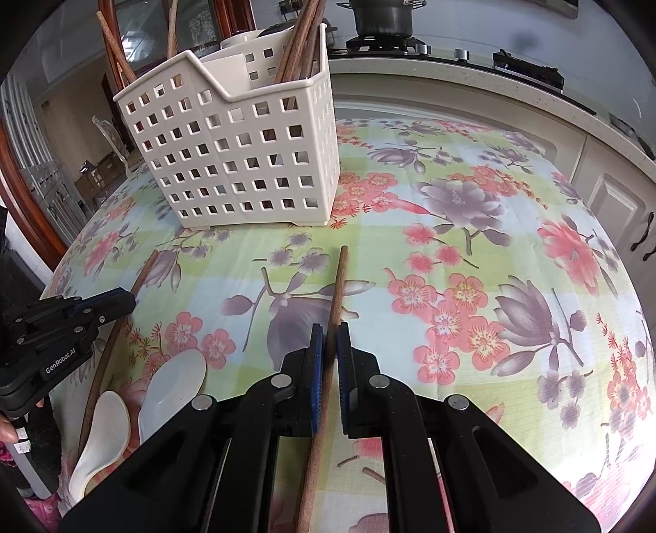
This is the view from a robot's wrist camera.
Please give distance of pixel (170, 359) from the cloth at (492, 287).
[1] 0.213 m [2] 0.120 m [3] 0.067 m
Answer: 1
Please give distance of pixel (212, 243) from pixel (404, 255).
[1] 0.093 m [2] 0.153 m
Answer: 2
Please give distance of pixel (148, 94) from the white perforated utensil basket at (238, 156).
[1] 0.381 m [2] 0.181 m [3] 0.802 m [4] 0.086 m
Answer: 4
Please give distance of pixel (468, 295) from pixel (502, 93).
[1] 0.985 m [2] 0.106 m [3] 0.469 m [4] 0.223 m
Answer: 3
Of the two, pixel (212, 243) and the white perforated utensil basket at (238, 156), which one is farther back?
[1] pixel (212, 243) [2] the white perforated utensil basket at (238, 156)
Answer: 1
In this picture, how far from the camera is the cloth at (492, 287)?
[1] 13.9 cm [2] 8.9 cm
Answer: 1
